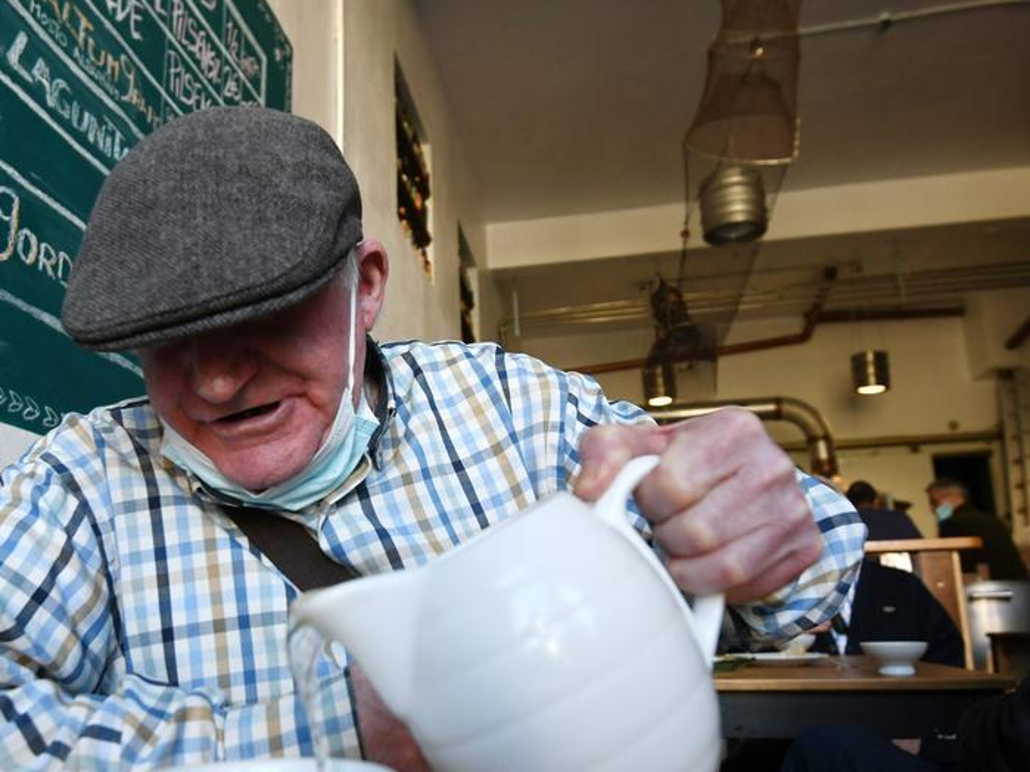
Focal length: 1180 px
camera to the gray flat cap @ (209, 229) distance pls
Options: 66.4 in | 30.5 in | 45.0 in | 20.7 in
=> 30.5 in
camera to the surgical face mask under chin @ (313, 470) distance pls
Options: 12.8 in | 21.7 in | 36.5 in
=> 36.5 in
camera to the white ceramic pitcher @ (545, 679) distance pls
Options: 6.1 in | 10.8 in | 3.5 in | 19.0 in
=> 19.0 in
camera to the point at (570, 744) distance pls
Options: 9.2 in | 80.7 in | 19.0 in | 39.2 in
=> 19.0 in
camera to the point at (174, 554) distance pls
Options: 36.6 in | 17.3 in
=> 36.6 in
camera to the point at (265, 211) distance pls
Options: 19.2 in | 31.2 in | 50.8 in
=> 31.2 in
